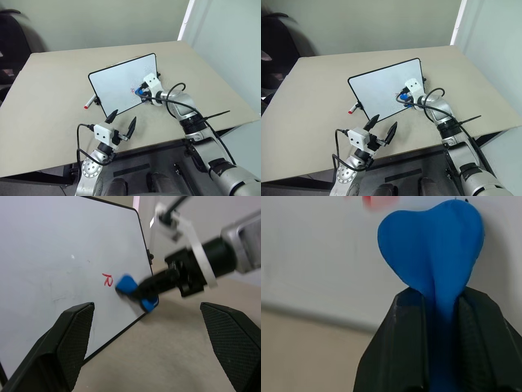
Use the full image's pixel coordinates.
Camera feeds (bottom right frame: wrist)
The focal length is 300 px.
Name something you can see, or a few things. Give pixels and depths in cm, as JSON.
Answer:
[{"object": "eraser", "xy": [431, 245], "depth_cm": 9.2}]

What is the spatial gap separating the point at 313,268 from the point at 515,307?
0.302 feet

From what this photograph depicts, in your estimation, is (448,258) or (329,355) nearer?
(448,258)

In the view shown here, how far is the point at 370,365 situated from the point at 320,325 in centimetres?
10.5

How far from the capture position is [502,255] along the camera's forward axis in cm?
10.9

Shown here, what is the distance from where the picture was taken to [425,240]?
0.09m

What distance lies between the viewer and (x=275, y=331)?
0.17 metres

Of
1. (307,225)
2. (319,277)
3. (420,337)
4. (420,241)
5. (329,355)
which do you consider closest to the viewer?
(420,337)

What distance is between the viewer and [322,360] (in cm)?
16.1

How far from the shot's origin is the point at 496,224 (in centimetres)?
10.1

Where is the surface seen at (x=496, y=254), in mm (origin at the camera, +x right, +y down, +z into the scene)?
(40, -15, 110)

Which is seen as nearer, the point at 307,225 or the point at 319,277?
the point at 307,225

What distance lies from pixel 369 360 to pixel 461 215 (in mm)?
50

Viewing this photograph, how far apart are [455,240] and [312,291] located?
8.7 cm

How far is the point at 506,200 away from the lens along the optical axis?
0.09 m

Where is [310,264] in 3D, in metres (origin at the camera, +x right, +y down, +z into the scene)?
(-0.037, -0.014, 0.136)

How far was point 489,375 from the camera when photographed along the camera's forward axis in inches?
2.47

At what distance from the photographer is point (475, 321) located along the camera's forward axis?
0.245ft
